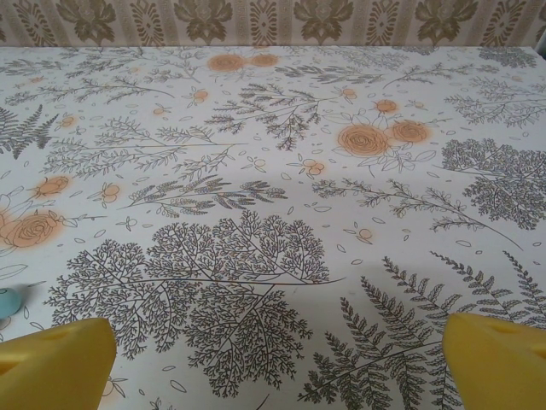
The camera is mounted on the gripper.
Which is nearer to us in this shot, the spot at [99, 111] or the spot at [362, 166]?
The spot at [362, 166] is in front.
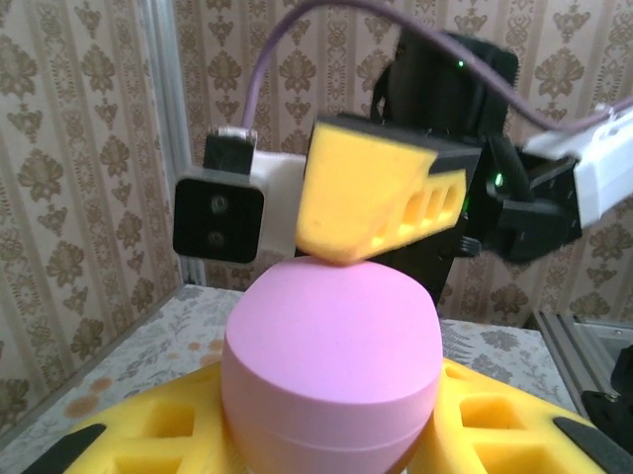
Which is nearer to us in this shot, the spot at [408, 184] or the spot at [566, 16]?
The spot at [408, 184] is in front.
